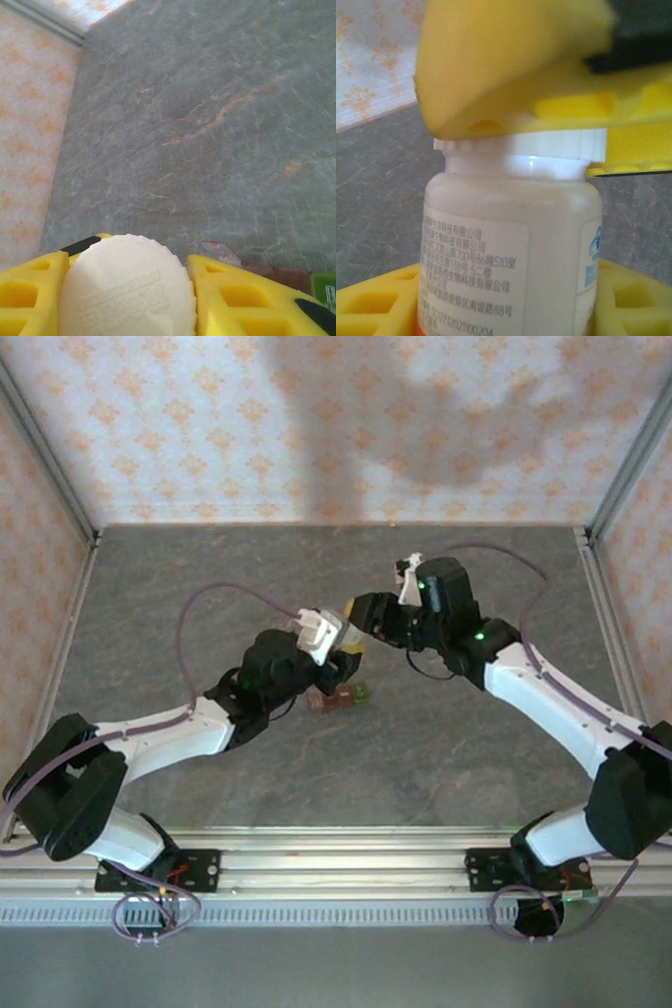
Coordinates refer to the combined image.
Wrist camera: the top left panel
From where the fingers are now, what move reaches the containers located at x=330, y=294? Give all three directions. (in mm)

Should be 155 millimetres right, 111 millimetres down and 78 millimetres forward.

